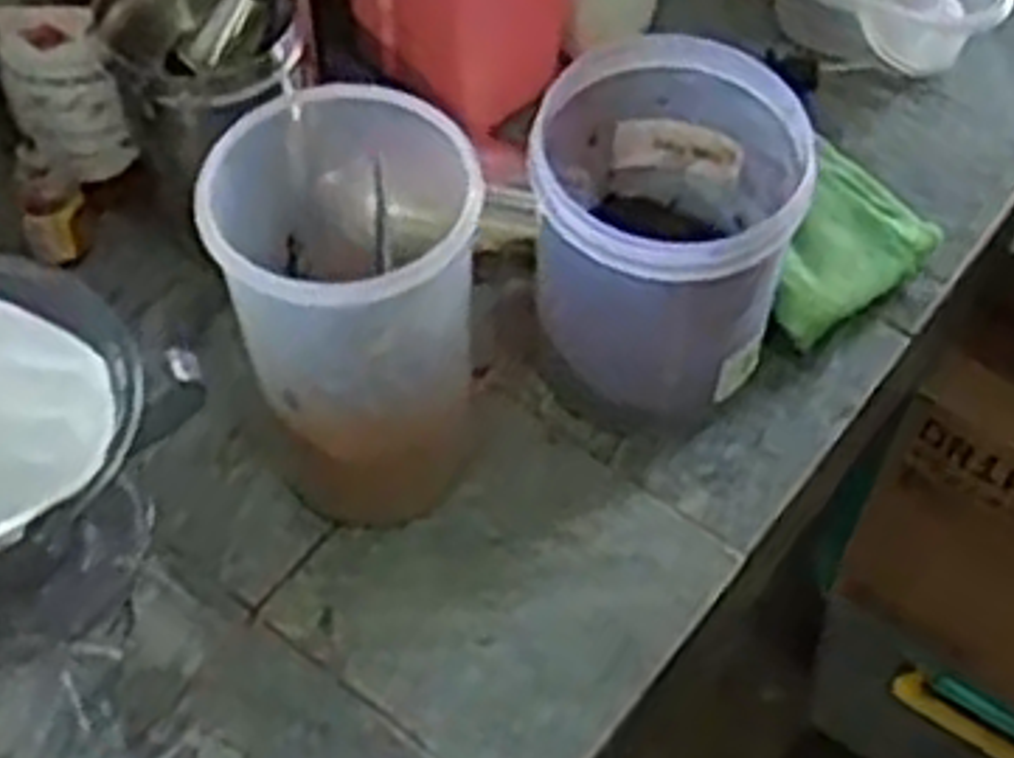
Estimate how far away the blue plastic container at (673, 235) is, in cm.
71.6
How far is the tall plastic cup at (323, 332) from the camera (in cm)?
65.6
